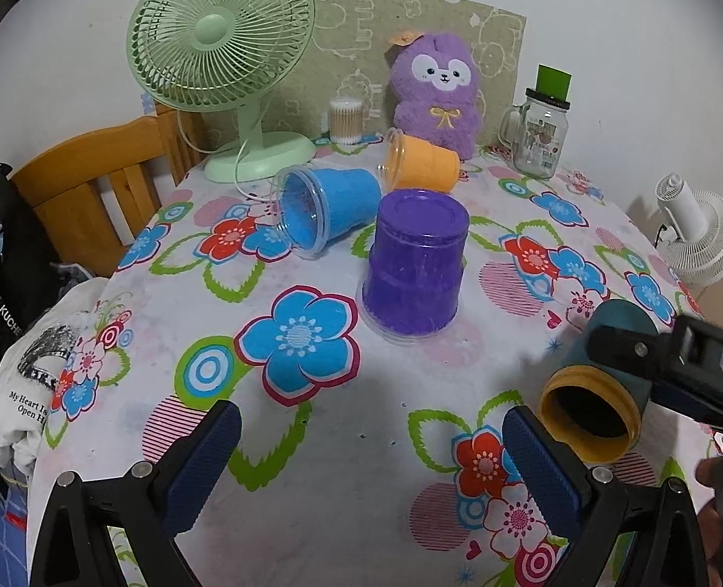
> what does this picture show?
a gripper's view of a flower-patterned table with colorful cups, a plush toy and a green fan on it.
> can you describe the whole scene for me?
a table with a bright floral cloth holds a few colorful cups, some upside down or on their sides, along with a green fan, a purple plush toy, a glass mug jar and a container of cotton swabs. black gripper fingers reach in from the bottom, and a dark green cylinder with a tan rim lies on the right near another black gripper-like part. there's a wooden chair and some clothing on the left, and a small white fan off to the right.
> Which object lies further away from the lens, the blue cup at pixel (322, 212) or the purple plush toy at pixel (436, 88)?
the purple plush toy
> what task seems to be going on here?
it looks like grippers are being used to handle or stack the cups on the table.
